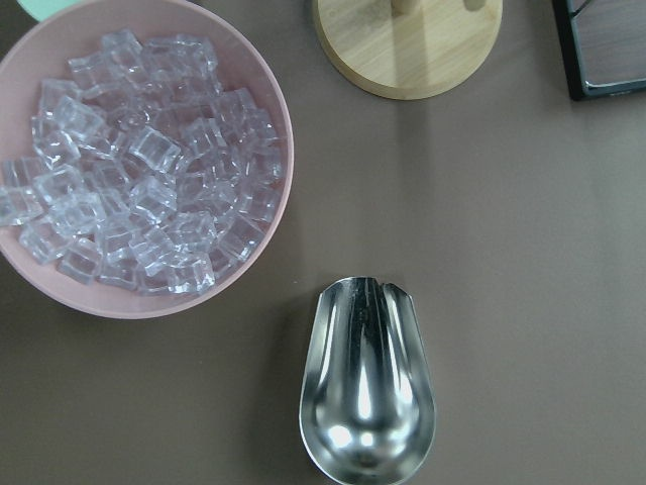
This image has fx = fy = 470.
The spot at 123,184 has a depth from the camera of 12.9 in.
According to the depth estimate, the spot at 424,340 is 15.0 in from the camera.
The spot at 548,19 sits 15.3 in from the camera.
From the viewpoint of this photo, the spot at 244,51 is 12.0 in away.
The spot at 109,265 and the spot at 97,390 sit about 5.2 in from each other.
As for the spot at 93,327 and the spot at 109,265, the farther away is the spot at 93,327.
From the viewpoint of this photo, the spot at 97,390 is 15.0 in away.
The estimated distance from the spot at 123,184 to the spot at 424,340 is 10.2 in.
